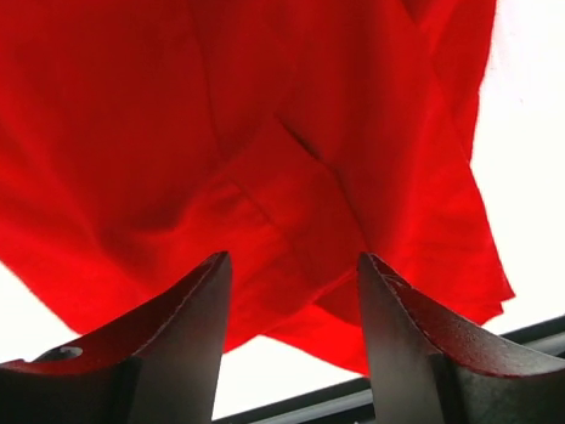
please estimate depth for the spot at (x=465, y=250)
I need it in metres. Just the number. 0.197
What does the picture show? A rumpled red cloth lies on a white surface, with two dark gripper fingers at the bottom of the view.
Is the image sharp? No, it looks soft and slightly blurry.
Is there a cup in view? No, there is no cup in view.
Is the red t-shirt at (x=151, y=89) farther from the camera than the spot at (x=35, y=352), or is it the other way around? spot at (x=35, y=352)
